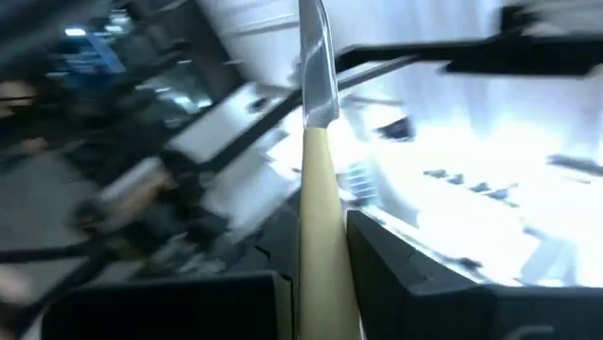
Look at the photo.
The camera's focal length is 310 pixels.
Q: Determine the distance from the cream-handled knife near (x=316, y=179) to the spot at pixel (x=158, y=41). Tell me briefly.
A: Close to 13.7 ft.
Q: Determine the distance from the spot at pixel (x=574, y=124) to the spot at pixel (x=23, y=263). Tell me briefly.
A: Close to 7.0 ft.
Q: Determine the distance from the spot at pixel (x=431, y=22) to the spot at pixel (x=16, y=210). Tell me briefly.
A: Close to 11.9 ft.
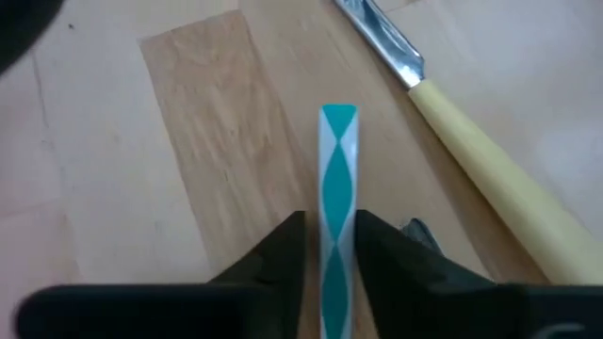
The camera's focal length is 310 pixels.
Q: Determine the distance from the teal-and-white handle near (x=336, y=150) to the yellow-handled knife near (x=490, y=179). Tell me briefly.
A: Close to 0.2 ft.
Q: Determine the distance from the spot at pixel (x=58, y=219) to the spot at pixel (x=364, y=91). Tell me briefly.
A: Close to 0.4 ft.
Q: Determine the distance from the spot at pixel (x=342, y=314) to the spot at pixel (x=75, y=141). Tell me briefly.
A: Close to 0.4 ft.
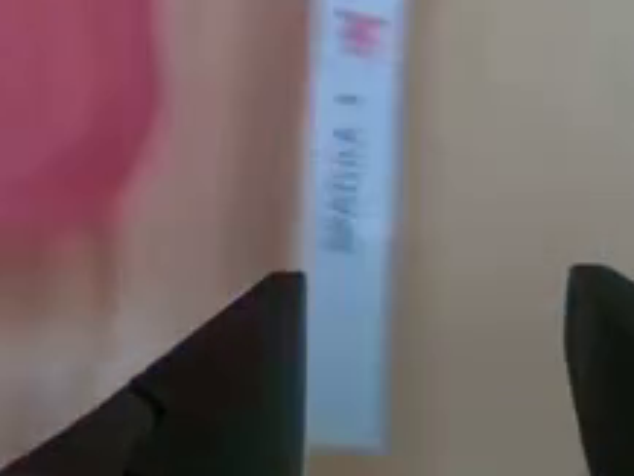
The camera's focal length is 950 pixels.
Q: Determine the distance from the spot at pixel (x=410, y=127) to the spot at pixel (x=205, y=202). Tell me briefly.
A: Close to 0.1 ft.
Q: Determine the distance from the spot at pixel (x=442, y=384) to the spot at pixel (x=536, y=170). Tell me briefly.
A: Close to 0.1 ft.
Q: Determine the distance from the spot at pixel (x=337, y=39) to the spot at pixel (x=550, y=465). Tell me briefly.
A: Close to 0.2 ft.
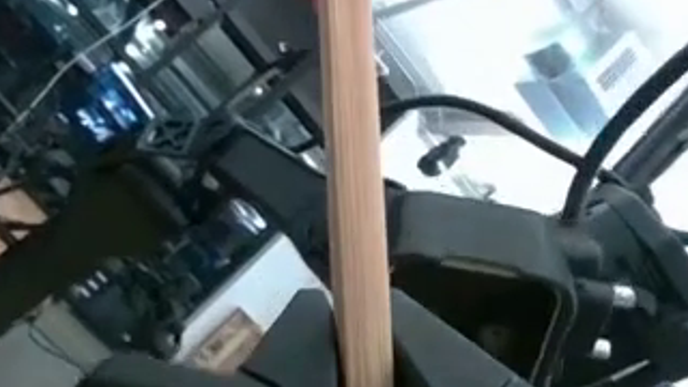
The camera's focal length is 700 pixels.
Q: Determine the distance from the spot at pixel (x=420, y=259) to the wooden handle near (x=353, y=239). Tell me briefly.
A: Close to 0.3 ft.
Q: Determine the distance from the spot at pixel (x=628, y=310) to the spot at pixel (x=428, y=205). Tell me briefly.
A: Close to 0.3 ft.
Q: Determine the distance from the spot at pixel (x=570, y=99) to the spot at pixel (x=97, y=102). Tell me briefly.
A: Close to 7.1 ft.
